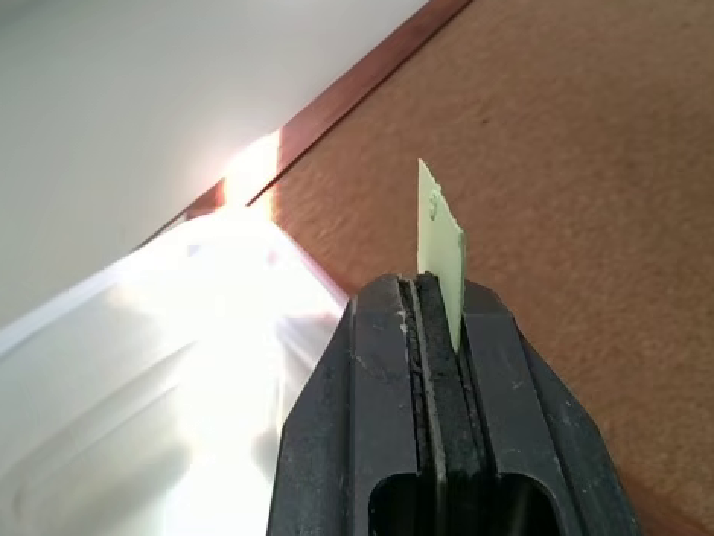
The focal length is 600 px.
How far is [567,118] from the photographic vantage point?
1.001 ft

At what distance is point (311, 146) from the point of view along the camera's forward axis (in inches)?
11.33

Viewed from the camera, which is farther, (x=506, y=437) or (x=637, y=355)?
(x=637, y=355)

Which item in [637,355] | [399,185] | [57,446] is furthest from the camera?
[399,185]

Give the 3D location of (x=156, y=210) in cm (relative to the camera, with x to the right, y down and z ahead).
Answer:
(-9.1, -2.6, 27.1)

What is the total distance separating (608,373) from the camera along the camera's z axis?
0.785ft

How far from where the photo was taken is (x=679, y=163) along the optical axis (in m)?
0.295

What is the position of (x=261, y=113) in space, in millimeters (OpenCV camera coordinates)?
(-49, -79, 306)

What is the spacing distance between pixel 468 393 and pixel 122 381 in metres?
0.192

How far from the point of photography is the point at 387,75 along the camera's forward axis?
12.24 inches

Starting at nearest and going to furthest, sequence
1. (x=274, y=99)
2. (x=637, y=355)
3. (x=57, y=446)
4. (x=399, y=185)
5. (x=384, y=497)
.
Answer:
(x=384, y=497), (x=57, y=446), (x=637, y=355), (x=399, y=185), (x=274, y=99)

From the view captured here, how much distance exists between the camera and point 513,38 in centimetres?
33.2

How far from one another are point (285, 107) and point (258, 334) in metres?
0.128

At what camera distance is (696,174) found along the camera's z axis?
0.293m

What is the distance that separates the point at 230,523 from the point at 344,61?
23.7 centimetres

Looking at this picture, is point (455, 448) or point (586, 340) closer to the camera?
point (455, 448)

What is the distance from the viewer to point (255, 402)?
0.748ft

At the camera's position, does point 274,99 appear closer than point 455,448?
No

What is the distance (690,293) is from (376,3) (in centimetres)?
23.5

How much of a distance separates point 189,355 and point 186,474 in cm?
4.4

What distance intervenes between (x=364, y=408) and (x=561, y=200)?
9.39 inches

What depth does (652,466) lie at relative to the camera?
225 mm

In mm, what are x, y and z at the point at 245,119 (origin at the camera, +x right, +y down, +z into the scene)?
(-56, -76, 303)
